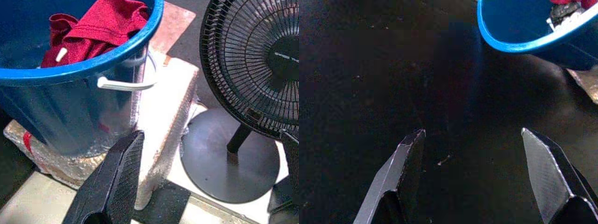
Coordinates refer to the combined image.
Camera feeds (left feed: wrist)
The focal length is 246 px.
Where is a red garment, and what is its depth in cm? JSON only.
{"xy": [96, 24], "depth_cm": 37.7}
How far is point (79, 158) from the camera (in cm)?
52.0
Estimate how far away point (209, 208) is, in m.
0.761
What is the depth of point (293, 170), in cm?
10.2
